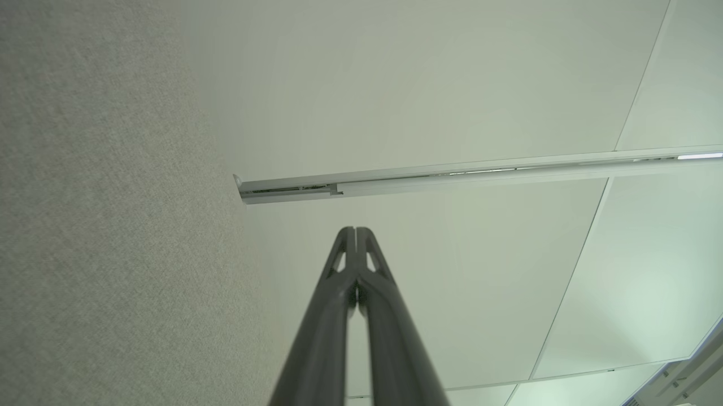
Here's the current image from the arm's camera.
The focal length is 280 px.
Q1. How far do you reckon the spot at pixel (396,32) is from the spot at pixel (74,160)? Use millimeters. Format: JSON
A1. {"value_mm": 604}

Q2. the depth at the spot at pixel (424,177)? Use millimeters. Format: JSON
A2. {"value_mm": 758}

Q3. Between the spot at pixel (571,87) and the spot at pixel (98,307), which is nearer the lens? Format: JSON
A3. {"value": "spot at pixel (98,307)"}

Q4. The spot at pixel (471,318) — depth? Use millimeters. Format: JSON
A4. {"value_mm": 1054}

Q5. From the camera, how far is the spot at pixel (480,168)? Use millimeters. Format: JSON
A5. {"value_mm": 753}

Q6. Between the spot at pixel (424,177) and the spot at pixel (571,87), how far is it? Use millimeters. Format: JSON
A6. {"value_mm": 414}

